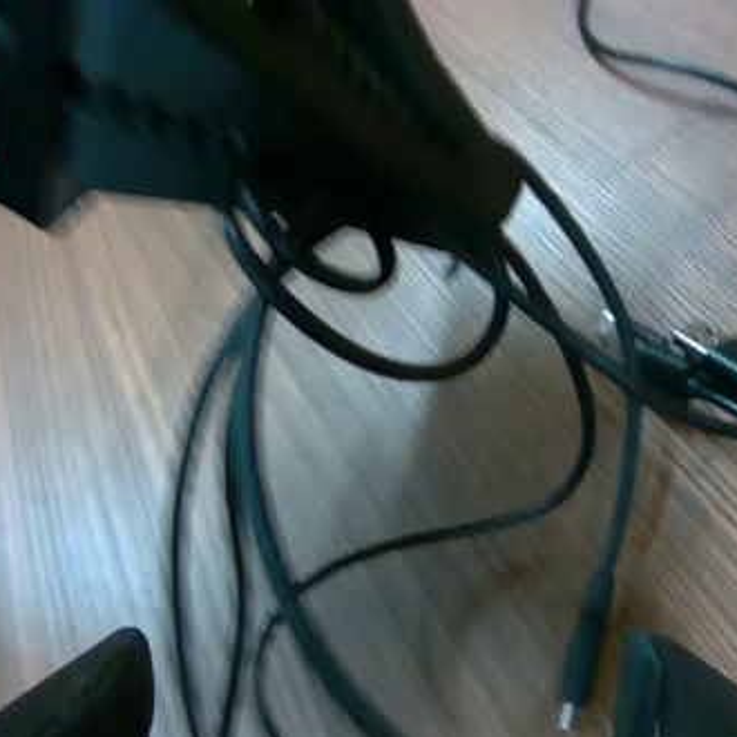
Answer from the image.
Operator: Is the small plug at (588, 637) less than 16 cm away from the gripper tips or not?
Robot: Yep
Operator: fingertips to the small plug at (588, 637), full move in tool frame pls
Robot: Right: 5.1 cm, then down: 6.7 cm, then forward: 7.8 cm
